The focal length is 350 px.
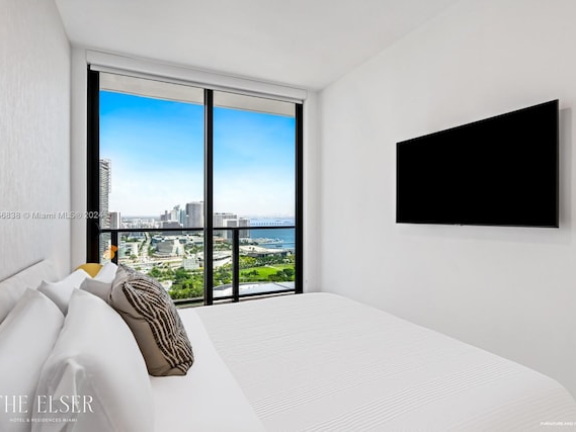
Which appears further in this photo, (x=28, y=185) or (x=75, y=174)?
(x=75, y=174)

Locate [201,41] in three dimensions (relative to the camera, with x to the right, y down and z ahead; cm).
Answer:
(-78, -159, 323)

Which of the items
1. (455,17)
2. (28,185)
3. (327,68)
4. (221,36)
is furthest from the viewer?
(327,68)

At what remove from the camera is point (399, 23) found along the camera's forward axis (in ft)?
9.40

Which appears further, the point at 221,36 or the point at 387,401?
the point at 221,36

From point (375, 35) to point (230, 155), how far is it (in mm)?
2125

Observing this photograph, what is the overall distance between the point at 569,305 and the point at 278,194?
129 inches

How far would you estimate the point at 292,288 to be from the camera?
4.65 metres

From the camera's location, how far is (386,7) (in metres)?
2.64

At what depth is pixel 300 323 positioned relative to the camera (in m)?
1.91

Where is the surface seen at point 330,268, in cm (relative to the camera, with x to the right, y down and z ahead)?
(52, 64, 426)

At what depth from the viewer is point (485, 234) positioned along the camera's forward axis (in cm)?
236

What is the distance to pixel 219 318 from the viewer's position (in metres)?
2.03

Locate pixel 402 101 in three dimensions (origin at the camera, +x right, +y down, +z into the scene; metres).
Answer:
(1.03, -1.02, 3.11)

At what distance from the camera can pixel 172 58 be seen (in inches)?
141

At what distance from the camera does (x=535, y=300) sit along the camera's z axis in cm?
205

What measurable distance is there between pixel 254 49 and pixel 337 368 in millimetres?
3000

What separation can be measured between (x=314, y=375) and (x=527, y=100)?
6.77 feet

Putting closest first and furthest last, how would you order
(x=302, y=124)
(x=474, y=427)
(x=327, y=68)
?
1. (x=474, y=427)
2. (x=327, y=68)
3. (x=302, y=124)

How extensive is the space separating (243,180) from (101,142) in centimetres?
159

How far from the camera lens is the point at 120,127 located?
390cm

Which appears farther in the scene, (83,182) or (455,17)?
(83,182)

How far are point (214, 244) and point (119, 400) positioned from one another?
3.50 meters
